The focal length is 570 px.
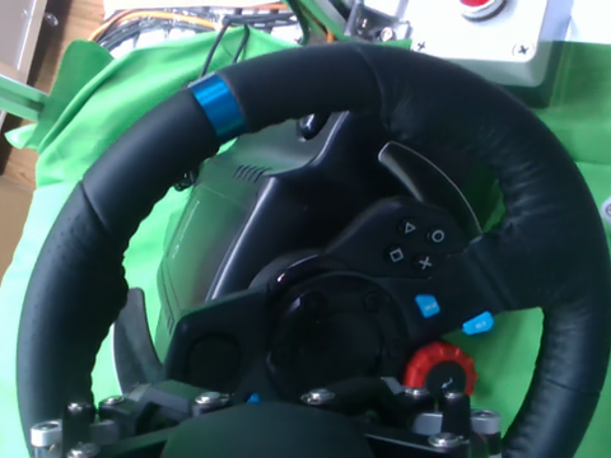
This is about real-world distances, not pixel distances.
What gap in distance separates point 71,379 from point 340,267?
0.402ft

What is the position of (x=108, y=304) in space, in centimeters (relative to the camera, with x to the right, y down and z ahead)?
(-7.8, 3.0, 22.5)

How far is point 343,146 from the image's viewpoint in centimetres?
31.5

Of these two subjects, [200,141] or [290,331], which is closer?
[200,141]

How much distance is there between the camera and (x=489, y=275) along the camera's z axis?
0.279 m

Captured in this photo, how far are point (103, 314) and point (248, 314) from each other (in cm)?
6.5

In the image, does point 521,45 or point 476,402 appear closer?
point 521,45

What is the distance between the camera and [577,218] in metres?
0.270

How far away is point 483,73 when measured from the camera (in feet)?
1.184

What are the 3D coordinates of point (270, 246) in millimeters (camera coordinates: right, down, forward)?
(-19, 9, 315)

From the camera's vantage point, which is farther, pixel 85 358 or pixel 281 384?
pixel 281 384

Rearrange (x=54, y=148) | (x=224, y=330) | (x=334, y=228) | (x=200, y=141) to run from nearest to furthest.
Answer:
(x=200, y=141) → (x=224, y=330) → (x=334, y=228) → (x=54, y=148)

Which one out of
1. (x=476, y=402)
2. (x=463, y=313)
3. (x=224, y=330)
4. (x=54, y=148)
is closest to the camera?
(x=224, y=330)

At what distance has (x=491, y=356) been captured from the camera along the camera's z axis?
15.40 inches

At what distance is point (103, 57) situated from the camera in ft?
1.812

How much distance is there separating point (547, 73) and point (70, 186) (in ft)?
1.497

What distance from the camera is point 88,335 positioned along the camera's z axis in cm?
22.2

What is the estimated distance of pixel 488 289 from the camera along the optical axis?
0.281m

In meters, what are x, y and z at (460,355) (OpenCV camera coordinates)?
(0.075, 0.061, 0.284)

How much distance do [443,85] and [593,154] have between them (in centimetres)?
18.7

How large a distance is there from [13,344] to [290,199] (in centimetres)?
43.3

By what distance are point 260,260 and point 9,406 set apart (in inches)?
16.70

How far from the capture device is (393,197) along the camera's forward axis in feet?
0.872
